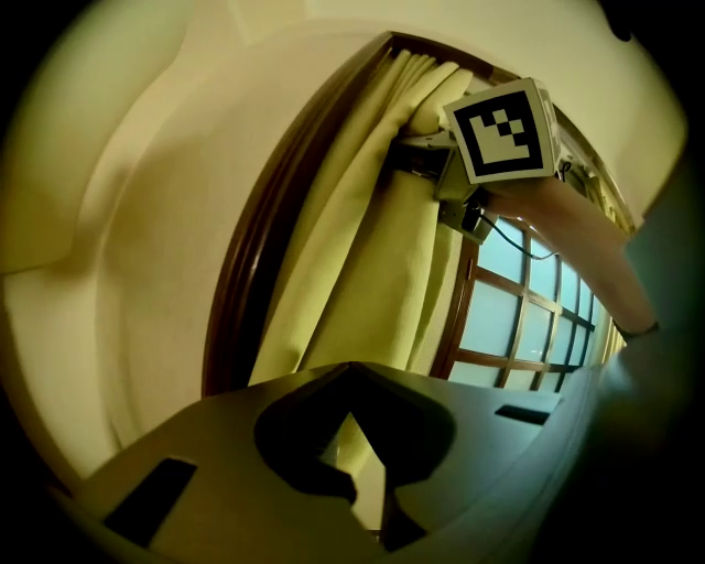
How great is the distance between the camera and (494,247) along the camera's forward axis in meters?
0.475

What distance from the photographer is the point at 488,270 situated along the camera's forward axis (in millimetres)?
470

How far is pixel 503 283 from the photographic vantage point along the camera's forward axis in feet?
1.518

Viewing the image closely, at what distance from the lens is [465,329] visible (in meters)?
0.459

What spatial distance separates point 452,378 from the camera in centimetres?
44.8

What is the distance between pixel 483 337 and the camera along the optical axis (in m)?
0.454

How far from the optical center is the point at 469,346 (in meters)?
0.454

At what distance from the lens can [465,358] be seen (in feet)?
1.479
